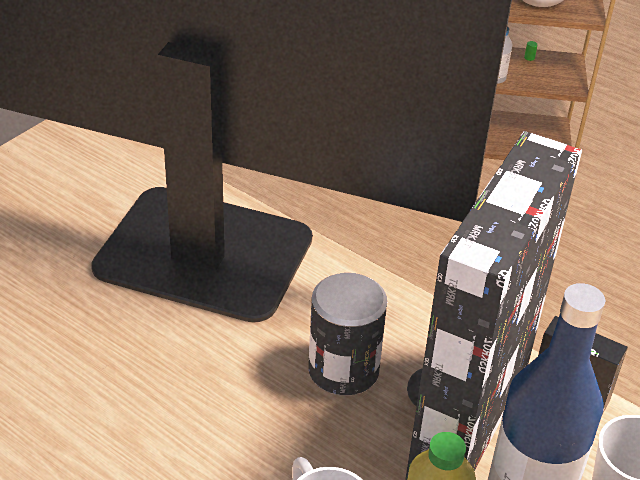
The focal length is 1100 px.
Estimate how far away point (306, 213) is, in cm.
267.6
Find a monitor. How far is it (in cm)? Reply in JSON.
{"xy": [262, 110], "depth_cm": 110.8}
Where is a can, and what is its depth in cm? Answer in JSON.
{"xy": [346, 333], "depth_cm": 106.0}
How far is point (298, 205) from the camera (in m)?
2.70
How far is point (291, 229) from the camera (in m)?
1.30
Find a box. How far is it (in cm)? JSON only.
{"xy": [492, 295], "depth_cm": 85.5}
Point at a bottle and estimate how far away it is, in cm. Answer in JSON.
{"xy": [554, 400], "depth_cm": 85.6}
